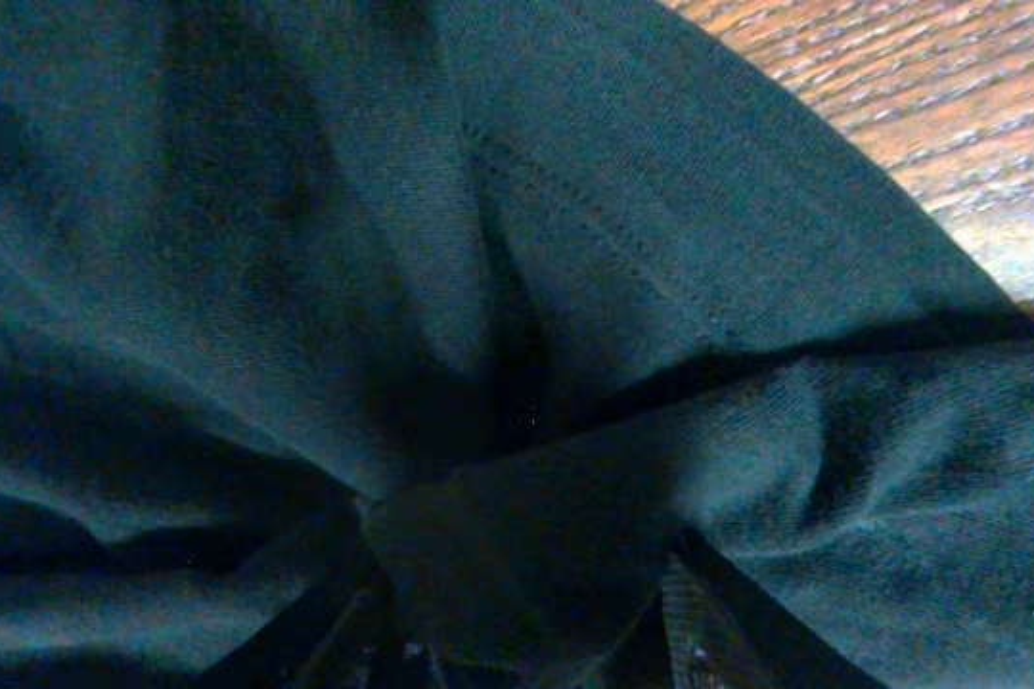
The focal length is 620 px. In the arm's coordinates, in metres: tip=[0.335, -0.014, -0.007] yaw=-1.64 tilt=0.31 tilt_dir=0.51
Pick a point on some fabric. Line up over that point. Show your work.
Fabric: at (439, 299)
Where the gripper would land: (533, 570)
Error right in the picture ≈ -0.016 m
Error up in the picture ≈ 0.041 m
Picture right, in the arm's axes = (cos(yaw), sin(yaw)) = (cos(-1.64), sin(-1.64)) = (-0.069, -0.998)
Picture up, in the arm's axes = (-sin(yaw), cos(yaw)) = (0.998, -0.069)
Move = error right × picture right + error up × picture up = -0.016 × (-0.069, -0.998) + 0.041 × (0.998, -0.069) = (0.042, 0.013) m
Target = tip + move = (0.335, -0.014) + (0.042, 0.013) = (0.377, -0.001) m
Distance to move = √(0.042² + 0.013²) = 0.044 m
Lined up before the move (within 0.02 m)? 0.044 ≥ 0.02, so no
